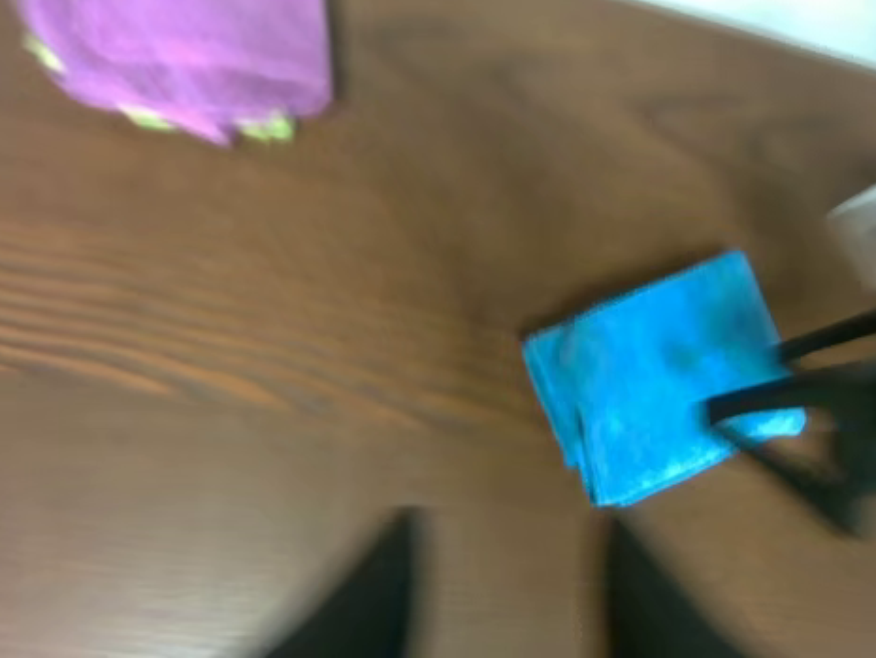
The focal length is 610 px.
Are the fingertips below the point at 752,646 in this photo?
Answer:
no
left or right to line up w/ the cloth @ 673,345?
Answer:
right
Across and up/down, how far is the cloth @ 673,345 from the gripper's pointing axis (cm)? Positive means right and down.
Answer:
10.0, 10.0
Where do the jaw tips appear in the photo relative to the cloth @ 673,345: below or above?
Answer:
below
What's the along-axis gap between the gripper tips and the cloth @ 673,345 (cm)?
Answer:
24.6
